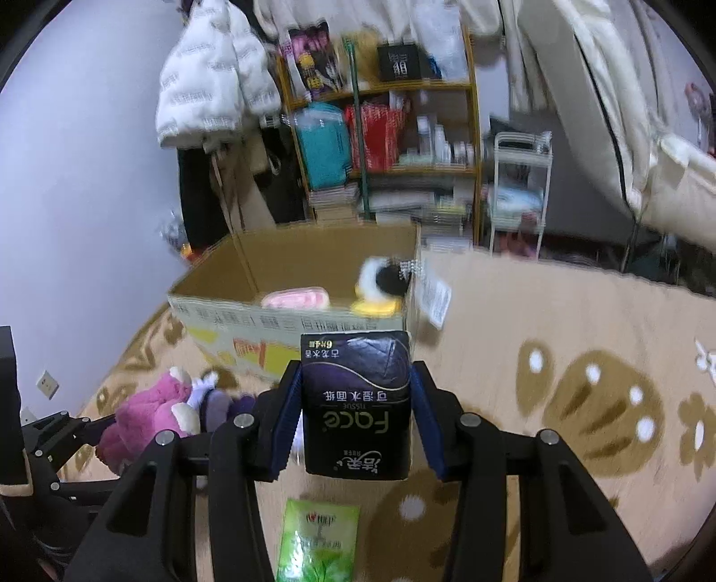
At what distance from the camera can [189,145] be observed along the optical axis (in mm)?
693

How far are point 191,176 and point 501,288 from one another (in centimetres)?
108.9

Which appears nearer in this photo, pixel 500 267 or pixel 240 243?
pixel 240 243

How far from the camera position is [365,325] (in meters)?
0.19

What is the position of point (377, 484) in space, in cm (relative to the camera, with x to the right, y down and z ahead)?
(1.7, 15.4, 19.0)

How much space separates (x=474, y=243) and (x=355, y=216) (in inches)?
19.61

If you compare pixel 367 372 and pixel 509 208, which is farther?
pixel 509 208

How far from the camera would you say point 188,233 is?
3.213 ft

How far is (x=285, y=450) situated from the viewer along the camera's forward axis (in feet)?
0.24

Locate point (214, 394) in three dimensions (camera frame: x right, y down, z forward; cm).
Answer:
(-13.7, 9.3, 22.9)

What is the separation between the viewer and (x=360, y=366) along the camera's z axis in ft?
0.35

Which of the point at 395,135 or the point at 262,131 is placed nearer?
the point at 395,135

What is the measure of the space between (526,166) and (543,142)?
281 millimetres

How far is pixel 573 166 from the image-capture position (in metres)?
0.86

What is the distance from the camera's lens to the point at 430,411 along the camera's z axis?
8.0 centimetres

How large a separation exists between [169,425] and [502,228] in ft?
3.16

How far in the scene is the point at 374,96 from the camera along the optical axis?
80.2 cm

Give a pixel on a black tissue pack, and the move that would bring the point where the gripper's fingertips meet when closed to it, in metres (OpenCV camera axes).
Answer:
(356, 403), offset (-0.001, 0.005, -0.027)
